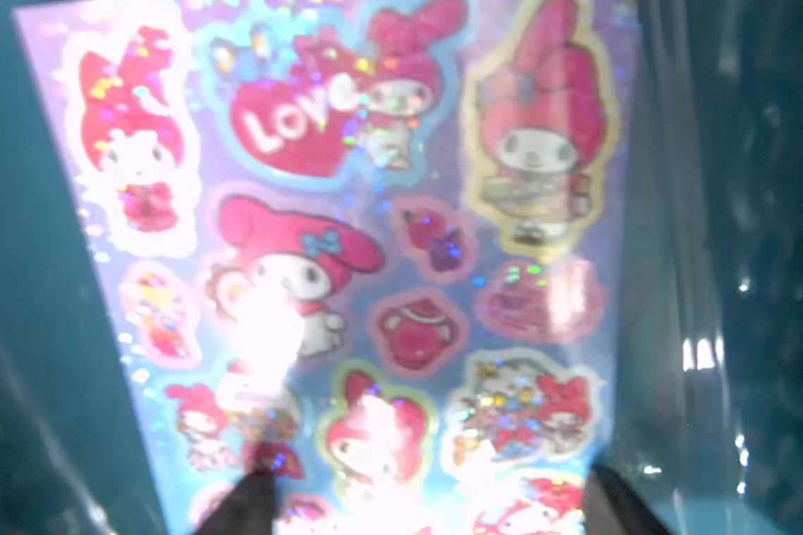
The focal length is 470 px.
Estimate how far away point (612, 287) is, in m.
0.078
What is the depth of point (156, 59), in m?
0.066
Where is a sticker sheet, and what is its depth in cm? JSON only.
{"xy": [342, 150], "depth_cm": 6.9}
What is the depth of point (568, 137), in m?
0.070
